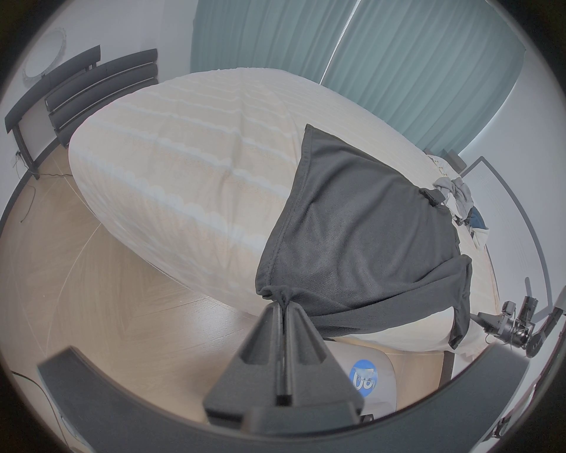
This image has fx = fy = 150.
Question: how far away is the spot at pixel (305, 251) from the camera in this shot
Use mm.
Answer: about 155 millimeters

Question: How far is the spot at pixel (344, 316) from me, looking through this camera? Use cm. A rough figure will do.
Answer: about 14 centimeters

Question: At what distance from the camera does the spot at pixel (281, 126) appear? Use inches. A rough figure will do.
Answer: about 11 inches

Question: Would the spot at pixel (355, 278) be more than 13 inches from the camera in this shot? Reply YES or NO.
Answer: NO

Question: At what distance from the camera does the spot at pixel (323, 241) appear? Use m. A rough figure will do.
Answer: about 0.16 meters

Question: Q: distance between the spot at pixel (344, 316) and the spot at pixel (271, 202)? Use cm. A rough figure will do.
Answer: about 15 centimeters

